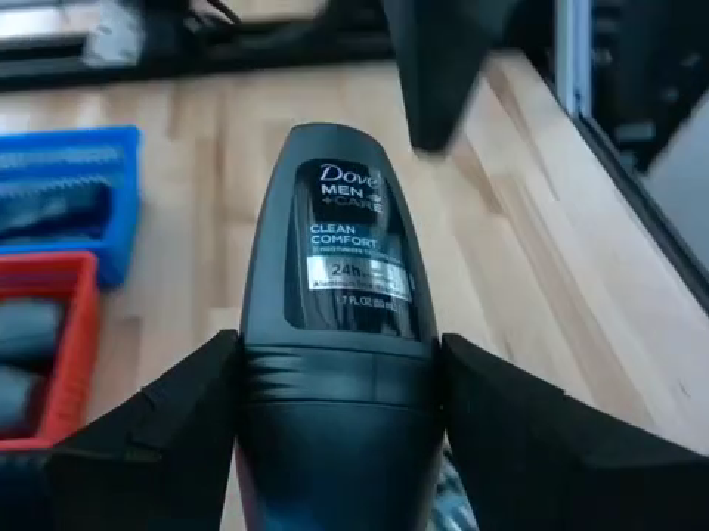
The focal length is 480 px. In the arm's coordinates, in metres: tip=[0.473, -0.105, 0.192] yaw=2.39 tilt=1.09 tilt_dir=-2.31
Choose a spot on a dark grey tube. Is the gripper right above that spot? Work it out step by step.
Dark grey tube: pixel (344, 280)
Going straight down, the gripper lands at: (337, 354)
Offset right in the picture ≈ 0.001 m
Offset up in the picture ≈ 0.005 m
Picture right, in the arm's axes = (cos(yaw), sin(yaw)) = (cos(2.39), sin(2.39)) = (-0.731, 0.683)
Picture up, in the arm's axes = (-sin(yaw), cos(yaw)) = (-0.683, -0.731)
Move = offset right · picture right + offset up · picture up = 0.001 · (-0.731, 0.683) + 0.005 · (-0.683, -0.731) = (-0.004, -0.003) m
New position = tip + move = (0.473, -0.105) + (-0.004, -0.003) = (0.469, -0.108) m
Length of the move = √((-0.004)² + (-0.003)²) = 0.005 m
Lined up (within 0.02 m)? 0.005 < 0.02, so yes
